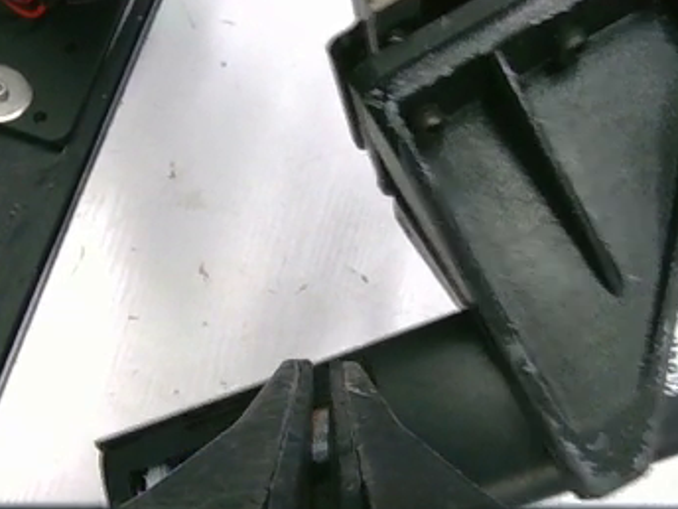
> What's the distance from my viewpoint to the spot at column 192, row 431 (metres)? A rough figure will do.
0.16 m
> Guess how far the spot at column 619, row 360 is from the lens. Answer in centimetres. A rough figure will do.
14 cm
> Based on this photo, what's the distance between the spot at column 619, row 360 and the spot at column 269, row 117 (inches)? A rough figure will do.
12 in
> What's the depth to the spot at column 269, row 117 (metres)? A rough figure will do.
0.40 m
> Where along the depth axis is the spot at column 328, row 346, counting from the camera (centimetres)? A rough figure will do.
37 cm
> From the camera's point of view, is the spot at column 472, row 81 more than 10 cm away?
yes
